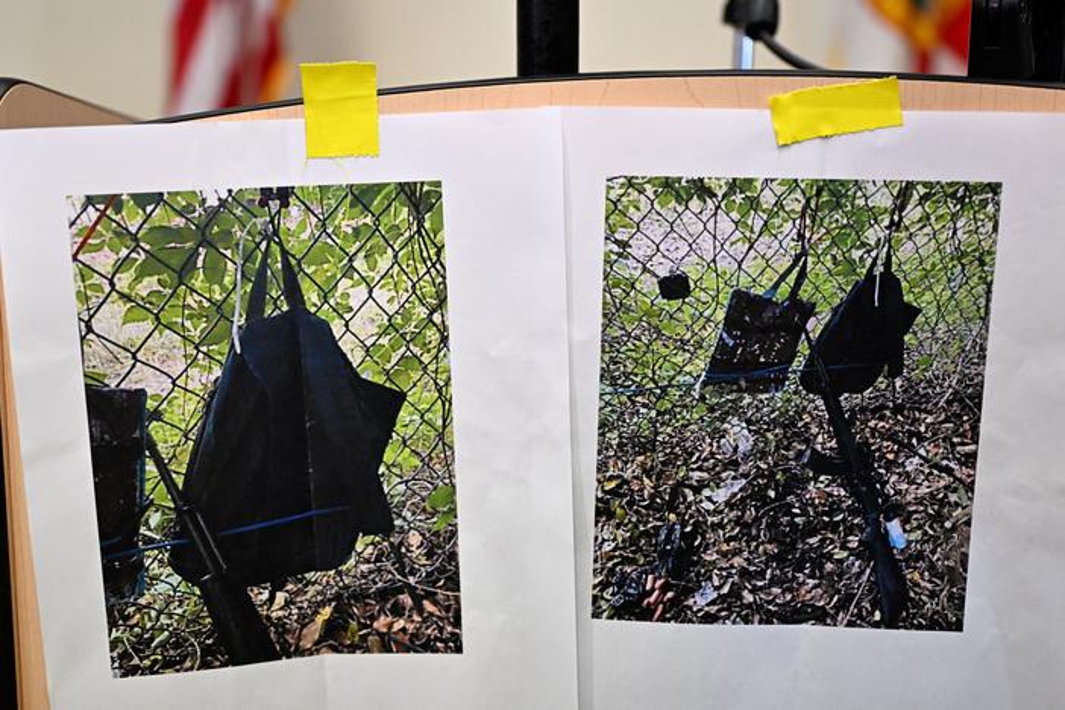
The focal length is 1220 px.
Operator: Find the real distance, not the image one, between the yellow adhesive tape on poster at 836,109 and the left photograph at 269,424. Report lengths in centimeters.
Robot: ~25.3 centimetres
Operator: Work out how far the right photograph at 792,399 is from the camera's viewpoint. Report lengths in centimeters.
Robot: ~48.7 centimetres
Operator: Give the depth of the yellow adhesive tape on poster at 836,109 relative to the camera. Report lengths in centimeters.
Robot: ~47.4 centimetres
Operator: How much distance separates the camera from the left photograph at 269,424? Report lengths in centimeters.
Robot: ~48.2 centimetres
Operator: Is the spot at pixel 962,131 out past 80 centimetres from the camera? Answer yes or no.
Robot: No
